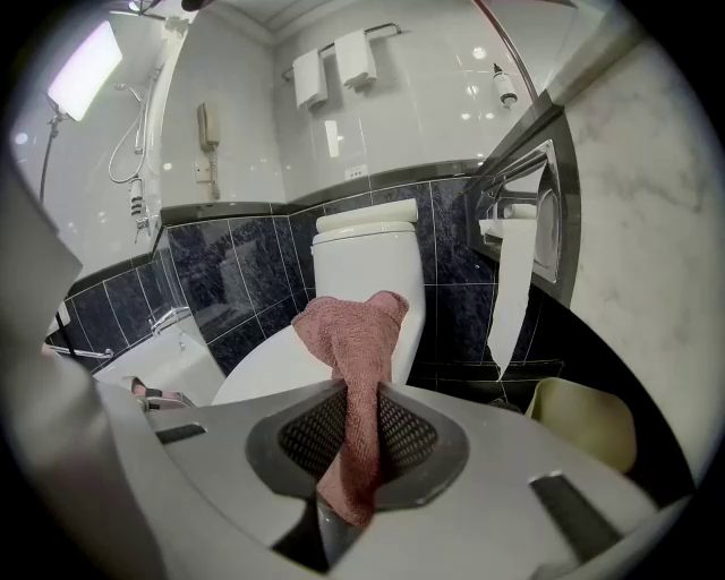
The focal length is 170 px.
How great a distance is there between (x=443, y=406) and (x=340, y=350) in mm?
65

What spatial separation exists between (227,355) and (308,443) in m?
0.679

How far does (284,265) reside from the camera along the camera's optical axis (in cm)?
80.0

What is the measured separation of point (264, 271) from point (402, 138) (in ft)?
2.551

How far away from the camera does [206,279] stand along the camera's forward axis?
0.459 metres

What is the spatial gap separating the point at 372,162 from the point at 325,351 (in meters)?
0.727

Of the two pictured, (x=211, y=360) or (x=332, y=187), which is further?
(x=332, y=187)

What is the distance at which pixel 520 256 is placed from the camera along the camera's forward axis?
17.8cm

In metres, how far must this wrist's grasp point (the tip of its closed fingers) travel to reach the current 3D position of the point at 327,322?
0.039

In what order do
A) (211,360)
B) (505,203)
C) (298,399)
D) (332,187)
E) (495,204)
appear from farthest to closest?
(332,187) > (211,360) > (495,204) > (505,203) > (298,399)

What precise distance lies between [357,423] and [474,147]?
2.575 feet

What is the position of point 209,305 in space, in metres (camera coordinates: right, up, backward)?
(-0.530, -0.041, -0.467)

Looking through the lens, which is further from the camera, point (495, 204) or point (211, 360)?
point (211, 360)

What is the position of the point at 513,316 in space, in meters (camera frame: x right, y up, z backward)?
(0.218, -0.034, -0.201)

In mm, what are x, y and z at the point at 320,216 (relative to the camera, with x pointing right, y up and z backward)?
(-205, 356, -743)

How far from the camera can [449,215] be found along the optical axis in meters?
0.559

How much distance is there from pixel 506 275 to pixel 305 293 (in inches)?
35.79

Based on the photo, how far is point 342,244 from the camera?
0.536 m

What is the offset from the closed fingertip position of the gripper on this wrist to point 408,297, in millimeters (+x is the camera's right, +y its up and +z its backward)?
(148, 40, -427)

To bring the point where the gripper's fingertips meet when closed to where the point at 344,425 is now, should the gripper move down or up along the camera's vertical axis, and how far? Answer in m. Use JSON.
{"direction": "down", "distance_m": 0.030}

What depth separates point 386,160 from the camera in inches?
21.89

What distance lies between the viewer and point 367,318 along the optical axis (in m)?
0.112

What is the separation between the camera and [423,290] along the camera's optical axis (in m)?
0.573

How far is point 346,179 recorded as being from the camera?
2.090 ft

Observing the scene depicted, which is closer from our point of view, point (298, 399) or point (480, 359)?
point (298, 399)

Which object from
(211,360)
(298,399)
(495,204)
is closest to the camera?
(298,399)

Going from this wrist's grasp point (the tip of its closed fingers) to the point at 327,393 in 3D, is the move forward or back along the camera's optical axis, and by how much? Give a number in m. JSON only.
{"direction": "back", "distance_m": 0.023}
